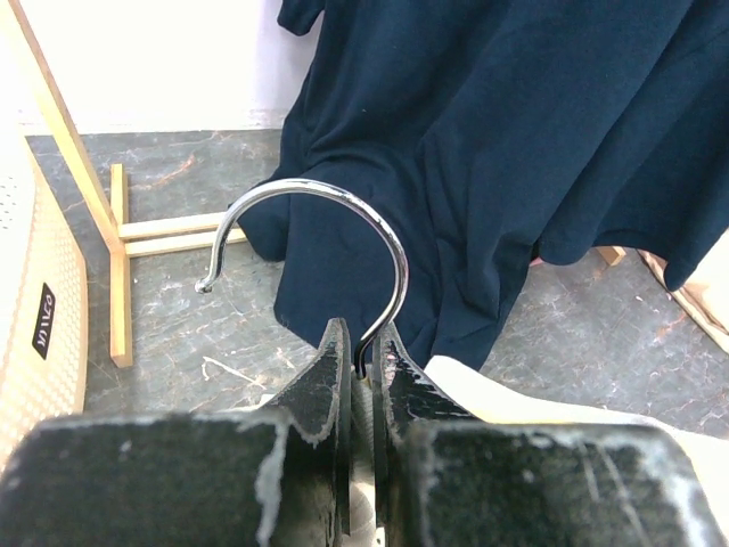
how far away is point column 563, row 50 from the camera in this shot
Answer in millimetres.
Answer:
about 303 millimetres
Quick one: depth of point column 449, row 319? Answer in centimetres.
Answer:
about 45.7 centimetres
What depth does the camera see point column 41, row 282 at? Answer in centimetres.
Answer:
about 32.2 centimetres
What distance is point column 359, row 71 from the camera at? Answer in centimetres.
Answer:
about 45.5 centimetres
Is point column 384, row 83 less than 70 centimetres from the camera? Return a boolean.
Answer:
true
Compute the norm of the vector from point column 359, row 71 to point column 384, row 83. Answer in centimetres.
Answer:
about 3.8 centimetres
